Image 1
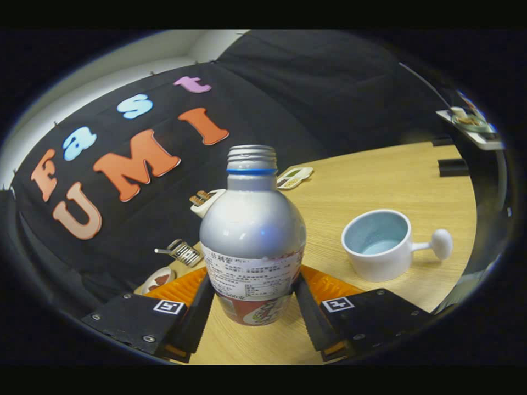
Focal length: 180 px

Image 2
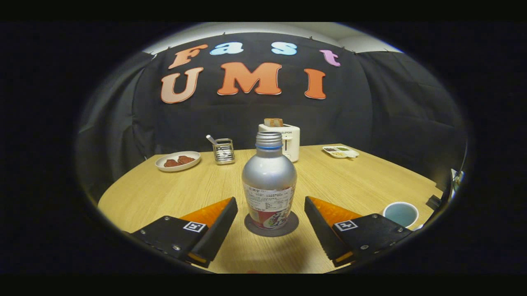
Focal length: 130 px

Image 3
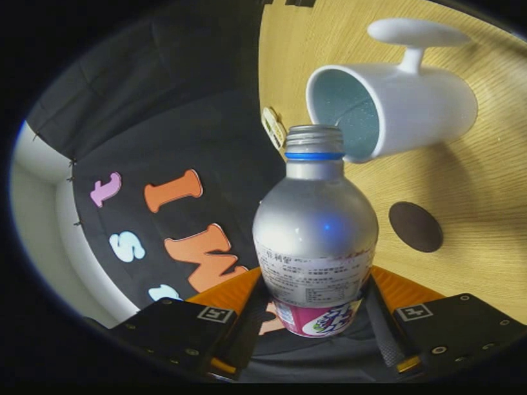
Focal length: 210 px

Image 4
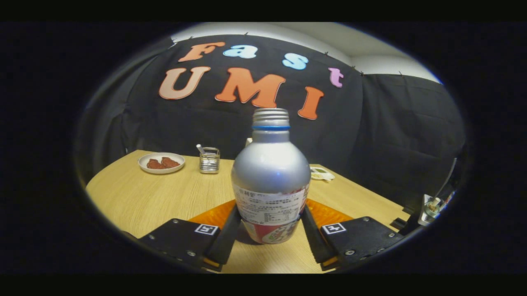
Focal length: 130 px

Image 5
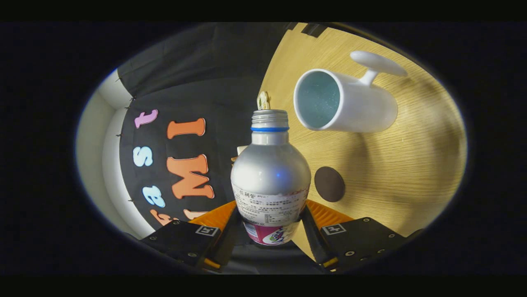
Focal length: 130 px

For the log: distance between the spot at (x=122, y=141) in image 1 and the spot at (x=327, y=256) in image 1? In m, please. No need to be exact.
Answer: 0.79 meters
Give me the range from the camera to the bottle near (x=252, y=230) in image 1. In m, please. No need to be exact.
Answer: 0.08 meters
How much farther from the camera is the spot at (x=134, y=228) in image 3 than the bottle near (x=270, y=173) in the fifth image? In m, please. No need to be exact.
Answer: 0.60 meters
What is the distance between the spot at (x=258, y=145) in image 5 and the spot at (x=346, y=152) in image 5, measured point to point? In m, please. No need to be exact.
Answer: 0.13 meters
